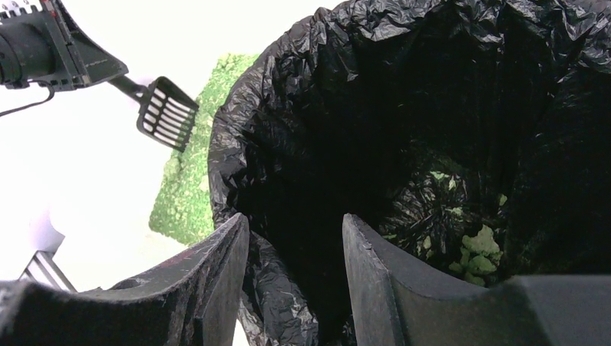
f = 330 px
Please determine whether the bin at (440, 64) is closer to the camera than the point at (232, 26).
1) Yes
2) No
1)
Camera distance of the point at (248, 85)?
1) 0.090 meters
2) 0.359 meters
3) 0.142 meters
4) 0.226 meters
4)
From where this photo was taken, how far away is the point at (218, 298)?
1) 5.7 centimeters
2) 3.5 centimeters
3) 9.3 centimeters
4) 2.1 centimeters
3)
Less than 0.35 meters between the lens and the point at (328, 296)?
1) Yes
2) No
1)
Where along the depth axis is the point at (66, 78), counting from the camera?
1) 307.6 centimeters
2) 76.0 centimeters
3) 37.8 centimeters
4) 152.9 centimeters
3)
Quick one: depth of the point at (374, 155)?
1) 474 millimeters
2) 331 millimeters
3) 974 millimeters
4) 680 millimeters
2)
